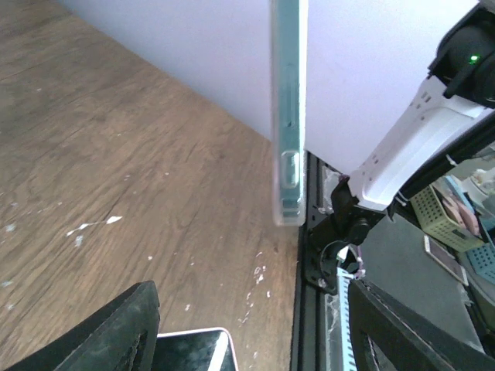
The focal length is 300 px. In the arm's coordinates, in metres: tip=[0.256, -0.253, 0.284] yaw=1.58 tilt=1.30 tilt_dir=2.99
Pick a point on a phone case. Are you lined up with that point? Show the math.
Phone case: pixel (289, 13)
Going straight down, the gripper lands: below the image
Gap right in the image ~ -0.025 m
Gap up in the image ~ 0.053 m
Image right, in the arm's axes = (cos(yaw), sin(yaw)) = (cos(1.58), sin(1.58)) = (-0.009, 1.000)
Image up, in the arm's axes = (-sin(yaw), cos(yaw)) = (-1.000, -0.009)
Move = gap right * image right + gap up * image up = -0.025 * (-0.009, 1.000) + 0.053 * (-1.000, -0.009) = (-0.053, -0.025) m
Target = tip + move = (0.256, -0.253) + (-0.053, -0.025) = (0.203, -0.278) m
Length of the move = sqrt((-0.053)**2 + (-0.025)**2) = 0.059 m
Lined up (within 0.02 m)? 0.059 >= 0.02, so no
